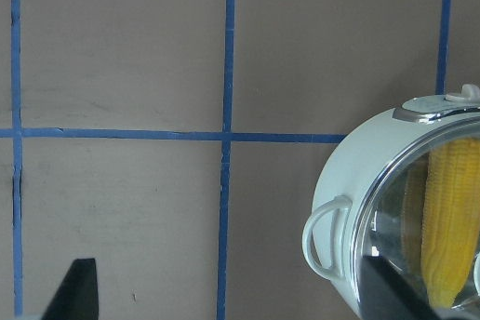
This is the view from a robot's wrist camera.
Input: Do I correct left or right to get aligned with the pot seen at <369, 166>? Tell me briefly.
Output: I'm going with right.
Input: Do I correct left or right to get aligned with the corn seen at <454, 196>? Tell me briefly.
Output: I'm going with right.
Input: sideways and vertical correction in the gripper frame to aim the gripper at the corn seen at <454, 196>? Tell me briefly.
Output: You'd move 234 mm right and 47 mm down.
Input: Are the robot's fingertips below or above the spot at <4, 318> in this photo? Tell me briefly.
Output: In the photo, the robot's fingertips are above the spot at <4, 318>.
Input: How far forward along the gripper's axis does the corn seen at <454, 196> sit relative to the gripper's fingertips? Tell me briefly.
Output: About 238 mm along the axis.
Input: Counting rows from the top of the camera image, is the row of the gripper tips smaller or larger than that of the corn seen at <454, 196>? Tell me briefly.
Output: The row number is larger for the gripper tips.
